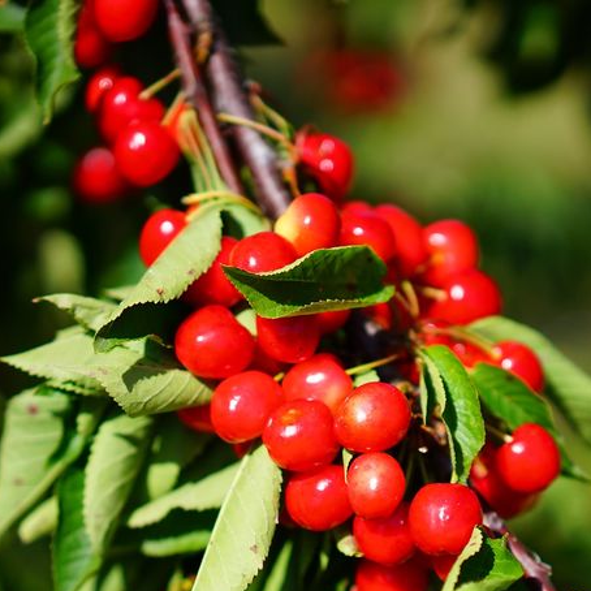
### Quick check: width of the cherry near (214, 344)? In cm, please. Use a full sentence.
The physical width of the cherry near (214, 344) comes out to 2.0 cm.

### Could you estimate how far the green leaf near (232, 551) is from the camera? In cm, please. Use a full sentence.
The green leaf near (232, 551) has a depth from the camera of 37.8 cm.

